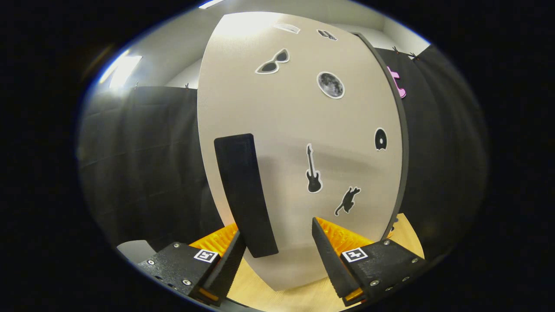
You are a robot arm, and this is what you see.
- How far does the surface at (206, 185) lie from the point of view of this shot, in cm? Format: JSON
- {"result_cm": 84.0}
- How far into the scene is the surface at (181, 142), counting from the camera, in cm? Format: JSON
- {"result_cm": 77.7}
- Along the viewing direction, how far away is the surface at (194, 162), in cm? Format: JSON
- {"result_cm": 81.4}
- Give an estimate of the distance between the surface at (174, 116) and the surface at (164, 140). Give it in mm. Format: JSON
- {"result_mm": 203}
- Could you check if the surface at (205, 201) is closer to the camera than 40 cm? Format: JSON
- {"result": false}
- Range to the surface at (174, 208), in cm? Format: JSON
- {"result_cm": 74.1}
